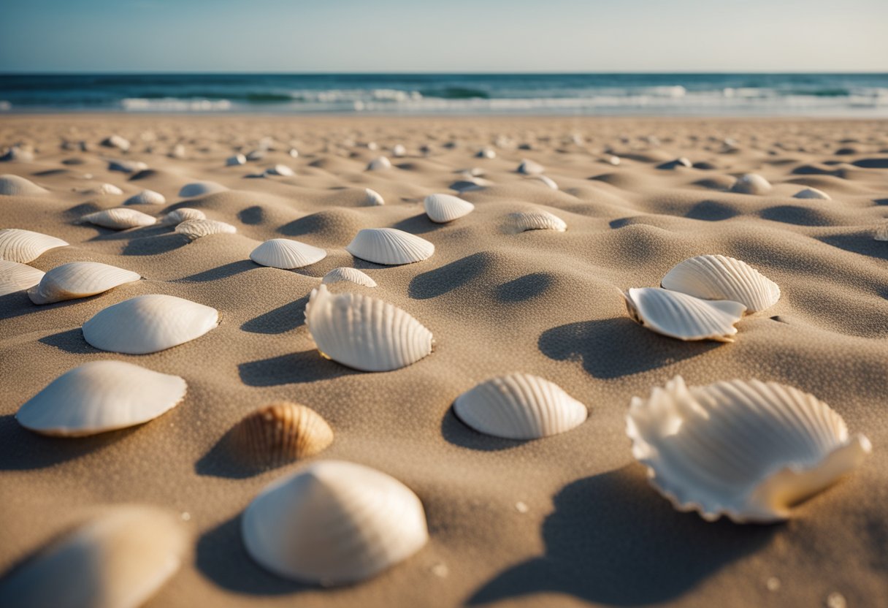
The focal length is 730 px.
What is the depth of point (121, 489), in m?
0.266
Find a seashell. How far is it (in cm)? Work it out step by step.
Position in the image: (740, 447)
Edge pixels: (629, 436), (864, 456)
Apparent size = √((864 − 629)² + (456 − 436)²) = 236 px
True size ≈ 8.0 cm
Depth = focal length × true size ÷ apparent size = 730 × 8.0 ÷ 236 = 24.7 cm
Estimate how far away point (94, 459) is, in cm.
28.0
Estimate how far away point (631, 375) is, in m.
0.340
